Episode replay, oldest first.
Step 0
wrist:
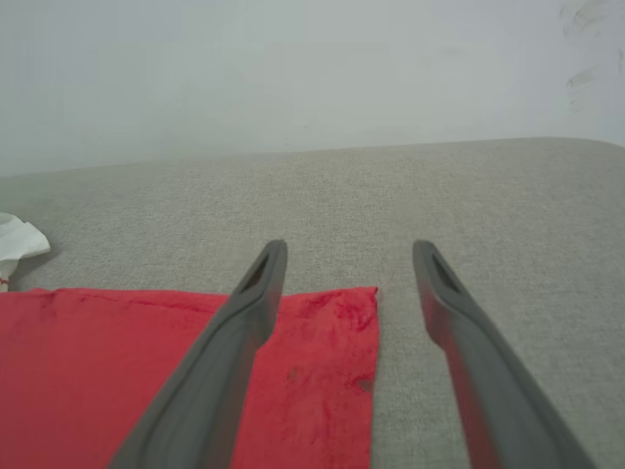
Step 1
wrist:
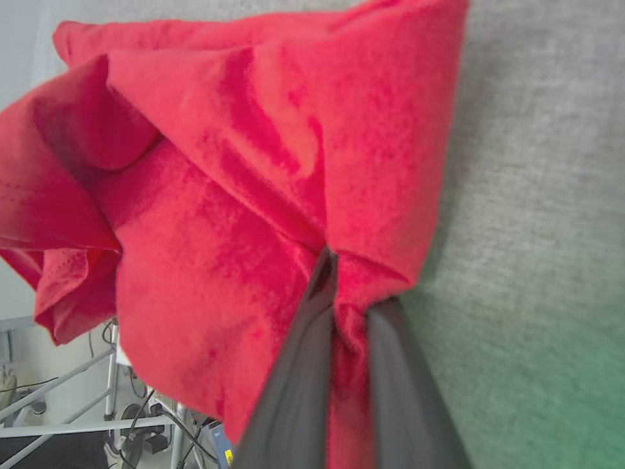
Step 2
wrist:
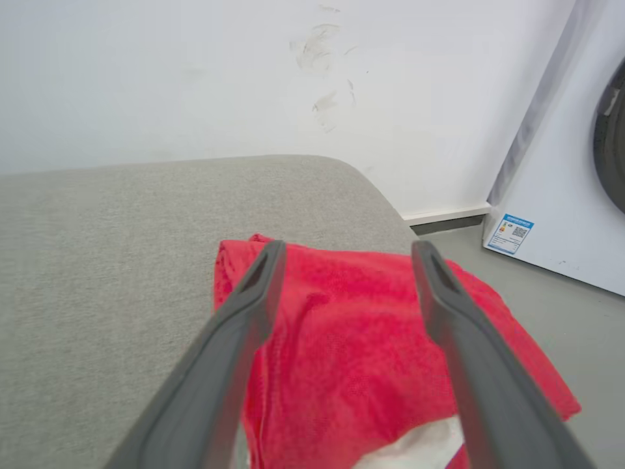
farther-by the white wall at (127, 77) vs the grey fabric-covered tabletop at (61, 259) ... 222 millimetres
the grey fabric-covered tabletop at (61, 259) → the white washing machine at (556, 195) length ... 833 millimetres
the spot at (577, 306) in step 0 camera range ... 177 millimetres
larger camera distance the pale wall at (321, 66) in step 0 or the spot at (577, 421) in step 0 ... the pale wall at (321, 66) in step 0
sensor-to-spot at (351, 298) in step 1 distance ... 77 millimetres
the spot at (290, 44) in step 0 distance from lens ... 467 millimetres
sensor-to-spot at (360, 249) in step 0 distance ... 237 millimetres
